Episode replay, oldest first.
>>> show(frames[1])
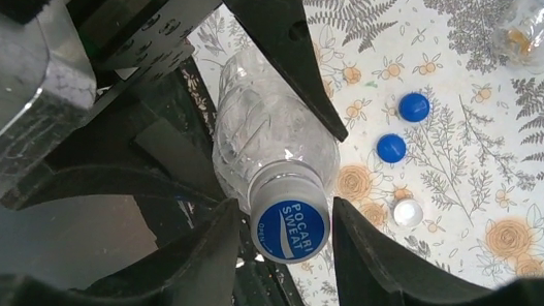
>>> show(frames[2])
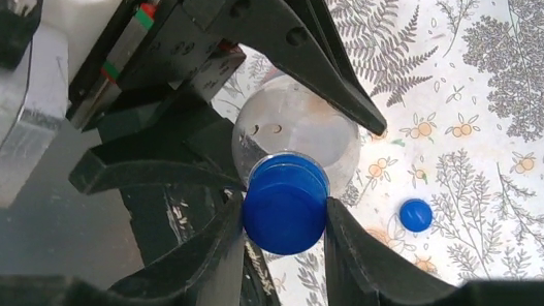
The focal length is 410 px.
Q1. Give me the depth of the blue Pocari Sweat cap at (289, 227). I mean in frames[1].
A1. Maybe 0.148 metres.

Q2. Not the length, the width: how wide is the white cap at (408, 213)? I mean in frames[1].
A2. Somewhere near 0.030 metres.

